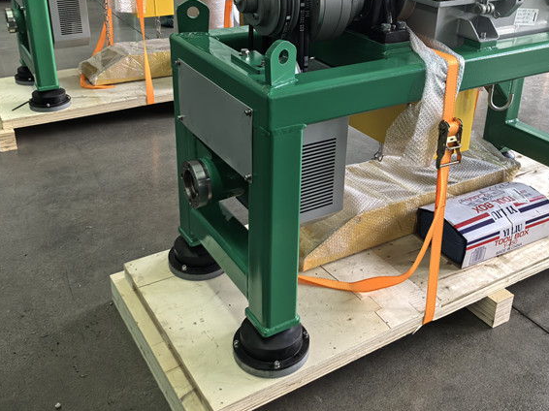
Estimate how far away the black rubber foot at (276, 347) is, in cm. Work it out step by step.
Edges: (232, 345), (309, 345)
Physical size ≈ 23.3 cm
Apparent size = 309 - 232 = 77 px
Focal length ≈ 610 px
Distance from the camera = focal length × physical size / apparent size = 610 × 23.3 / 77 = 184.6 cm
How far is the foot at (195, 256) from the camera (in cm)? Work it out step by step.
Edges: (170, 249), (221, 274)
Physical size ≈ 21.2 cm
Apparent size = √((221 - 170)² + (274 - 249)²) = 57 px
Distance from the camera = focal length × physical size / apparent size = 610 × 21.2 / 57 = 226.9 cm
